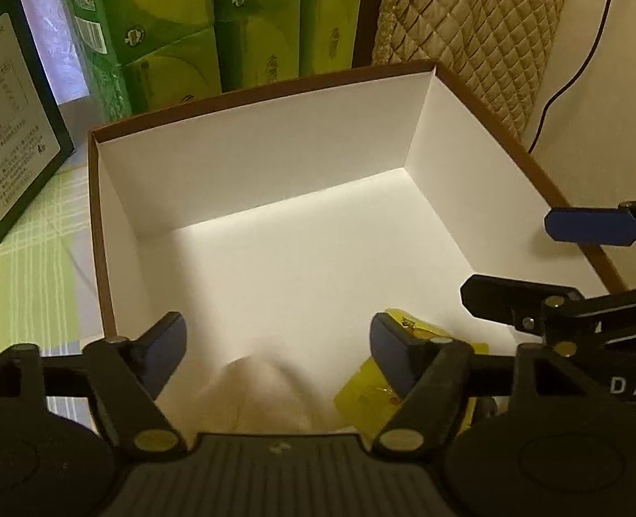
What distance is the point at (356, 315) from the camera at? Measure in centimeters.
29.6 centimeters
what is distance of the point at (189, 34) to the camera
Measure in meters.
0.243 meters
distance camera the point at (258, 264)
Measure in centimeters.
30.8 centimeters
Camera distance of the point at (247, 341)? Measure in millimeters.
277 millimeters
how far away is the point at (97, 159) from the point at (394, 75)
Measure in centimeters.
20.3 centimeters
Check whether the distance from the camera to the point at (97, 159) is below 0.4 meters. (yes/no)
yes
